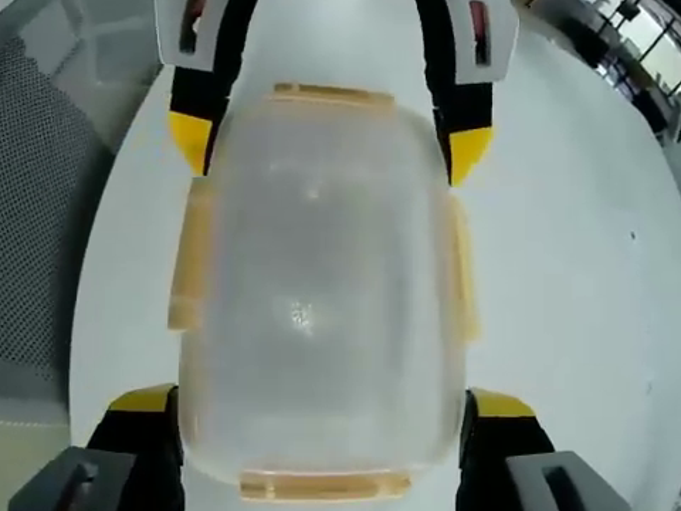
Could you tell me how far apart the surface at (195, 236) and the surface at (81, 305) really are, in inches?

5 inches.

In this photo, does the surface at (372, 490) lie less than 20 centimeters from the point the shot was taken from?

Yes.

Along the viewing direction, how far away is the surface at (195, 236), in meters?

0.11 meters.

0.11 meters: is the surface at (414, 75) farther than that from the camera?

Yes.

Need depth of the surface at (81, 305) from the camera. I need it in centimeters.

15 centimeters.

